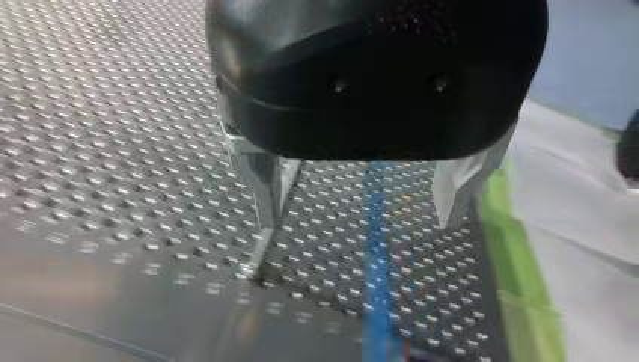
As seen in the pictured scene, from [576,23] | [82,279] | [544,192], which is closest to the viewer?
[82,279]

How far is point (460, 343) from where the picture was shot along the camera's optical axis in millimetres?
322

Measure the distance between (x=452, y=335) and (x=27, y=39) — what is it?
461mm

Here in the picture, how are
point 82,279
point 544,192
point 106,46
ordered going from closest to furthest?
point 82,279
point 106,46
point 544,192

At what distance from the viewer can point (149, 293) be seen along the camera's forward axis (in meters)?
0.271

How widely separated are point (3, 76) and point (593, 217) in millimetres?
638

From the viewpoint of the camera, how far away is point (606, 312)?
0.408m

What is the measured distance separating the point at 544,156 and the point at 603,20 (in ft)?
2.116

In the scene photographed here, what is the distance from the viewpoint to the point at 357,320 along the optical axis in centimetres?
30.6

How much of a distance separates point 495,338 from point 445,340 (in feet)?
0.145

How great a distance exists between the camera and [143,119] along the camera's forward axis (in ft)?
1.310

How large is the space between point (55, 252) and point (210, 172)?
0.436ft

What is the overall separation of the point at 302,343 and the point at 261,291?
0.141ft

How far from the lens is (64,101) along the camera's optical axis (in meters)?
0.382

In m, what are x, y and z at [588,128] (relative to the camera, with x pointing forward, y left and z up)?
(0.844, -0.484, 0.122)

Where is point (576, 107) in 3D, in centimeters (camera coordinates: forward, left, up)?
(90.1, -49.3, 17.1)

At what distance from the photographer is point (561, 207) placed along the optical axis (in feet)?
1.807

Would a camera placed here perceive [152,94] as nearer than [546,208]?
Yes

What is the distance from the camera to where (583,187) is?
0.641 m

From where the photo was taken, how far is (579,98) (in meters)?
0.917

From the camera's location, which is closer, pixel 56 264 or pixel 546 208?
pixel 56 264

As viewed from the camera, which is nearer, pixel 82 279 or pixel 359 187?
pixel 82 279

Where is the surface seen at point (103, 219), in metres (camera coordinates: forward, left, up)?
(0.301, 0.145, -0.016)
